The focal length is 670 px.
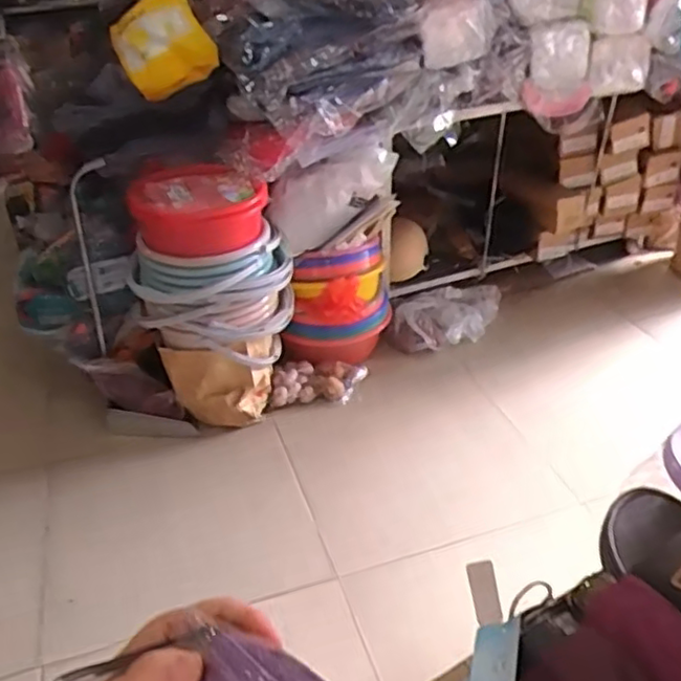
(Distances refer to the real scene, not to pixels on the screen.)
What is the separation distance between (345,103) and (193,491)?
1002mm

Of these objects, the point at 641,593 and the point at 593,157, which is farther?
the point at 593,157

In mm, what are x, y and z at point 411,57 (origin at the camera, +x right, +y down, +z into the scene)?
(169, -682, 1634)

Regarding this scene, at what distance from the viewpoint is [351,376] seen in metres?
1.897

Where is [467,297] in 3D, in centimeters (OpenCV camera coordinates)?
(41.1, -14.0, 218.7)

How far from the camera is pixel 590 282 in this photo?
2.339 m

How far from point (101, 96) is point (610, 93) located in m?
1.369

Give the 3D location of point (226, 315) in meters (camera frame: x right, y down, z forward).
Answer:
(-0.267, -0.057, 1.565)

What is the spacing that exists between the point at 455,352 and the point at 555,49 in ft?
2.836

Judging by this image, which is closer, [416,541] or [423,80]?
[416,541]

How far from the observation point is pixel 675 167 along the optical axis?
7.139 feet

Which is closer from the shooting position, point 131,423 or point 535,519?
point 535,519

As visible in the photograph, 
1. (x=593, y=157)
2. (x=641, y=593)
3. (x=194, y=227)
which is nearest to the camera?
(x=641, y=593)

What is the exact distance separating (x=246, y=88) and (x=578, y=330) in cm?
130.6

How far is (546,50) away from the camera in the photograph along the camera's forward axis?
1.793m

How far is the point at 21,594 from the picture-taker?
150.2 centimetres

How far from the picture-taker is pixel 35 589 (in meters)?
1.514

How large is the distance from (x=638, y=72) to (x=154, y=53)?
1.264m

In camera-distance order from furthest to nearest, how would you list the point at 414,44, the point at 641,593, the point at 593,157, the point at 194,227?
1. the point at 593,157
2. the point at 414,44
3. the point at 194,227
4. the point at 641,593

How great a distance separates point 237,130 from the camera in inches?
65.81

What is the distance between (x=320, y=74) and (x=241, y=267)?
49.5 cm

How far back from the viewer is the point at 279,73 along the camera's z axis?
1.548 meters

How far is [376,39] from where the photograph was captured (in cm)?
159.1
